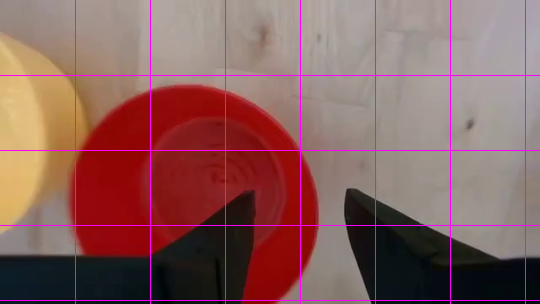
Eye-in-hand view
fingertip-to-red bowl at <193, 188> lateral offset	5.9 centimetres left
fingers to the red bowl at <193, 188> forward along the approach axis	5.8 centimetres
